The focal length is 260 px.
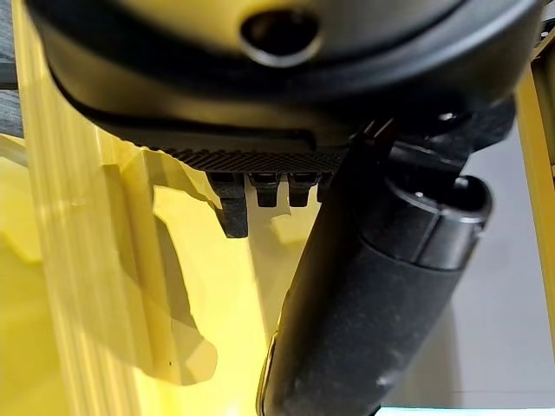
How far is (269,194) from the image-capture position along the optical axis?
0.15m

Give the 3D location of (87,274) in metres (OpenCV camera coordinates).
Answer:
(-0.082, 0.022, 0.107)

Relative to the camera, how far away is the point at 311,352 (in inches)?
2.67

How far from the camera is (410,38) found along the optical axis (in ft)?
0.14

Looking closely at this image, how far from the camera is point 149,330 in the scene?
0.12 metres

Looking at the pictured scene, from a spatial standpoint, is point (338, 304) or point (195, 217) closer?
point (338, 304)

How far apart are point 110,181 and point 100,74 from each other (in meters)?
0.08

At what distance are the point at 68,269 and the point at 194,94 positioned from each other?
102 millimetres

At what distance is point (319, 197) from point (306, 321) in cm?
9.0

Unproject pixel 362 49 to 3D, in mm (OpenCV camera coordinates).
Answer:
(13, -29, 45)

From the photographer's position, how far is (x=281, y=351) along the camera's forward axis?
76mm

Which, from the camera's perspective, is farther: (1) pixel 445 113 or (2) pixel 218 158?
(2) pixel 218 158

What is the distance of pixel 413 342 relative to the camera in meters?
0.06

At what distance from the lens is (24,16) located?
0.342ft

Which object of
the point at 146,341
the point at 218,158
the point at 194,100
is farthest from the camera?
the point at 146,341

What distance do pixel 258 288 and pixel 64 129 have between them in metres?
0.13

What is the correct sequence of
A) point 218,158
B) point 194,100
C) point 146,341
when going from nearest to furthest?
point 194,100 < point 218,158 < point 146,341

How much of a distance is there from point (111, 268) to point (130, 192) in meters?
0.03

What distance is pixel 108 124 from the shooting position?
0.175 ft

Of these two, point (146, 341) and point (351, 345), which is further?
point (146, 341)

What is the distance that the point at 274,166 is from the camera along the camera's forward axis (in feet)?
0.28

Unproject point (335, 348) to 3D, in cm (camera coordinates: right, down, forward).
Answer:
(1.2, 3.3, 6.6)

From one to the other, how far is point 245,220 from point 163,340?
0.07 m
